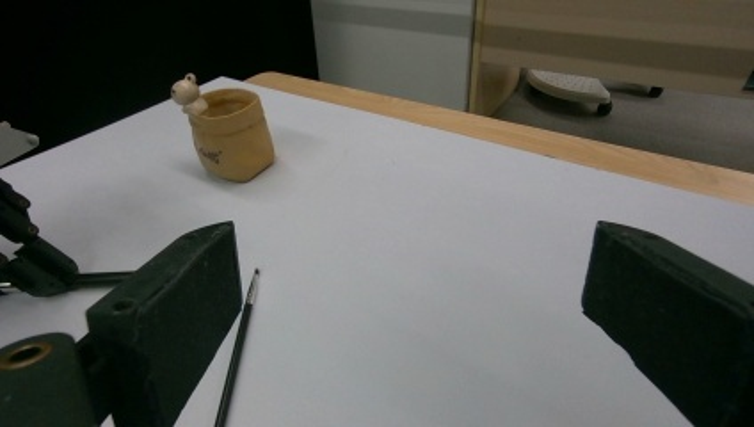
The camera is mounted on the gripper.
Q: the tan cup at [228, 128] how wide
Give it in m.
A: The tan cup at [228, 128] is roughly 0.076 m across.
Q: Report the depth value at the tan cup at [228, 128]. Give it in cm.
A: The distance from the camera to the tan cup at [228, 128] is 37.5 cm.
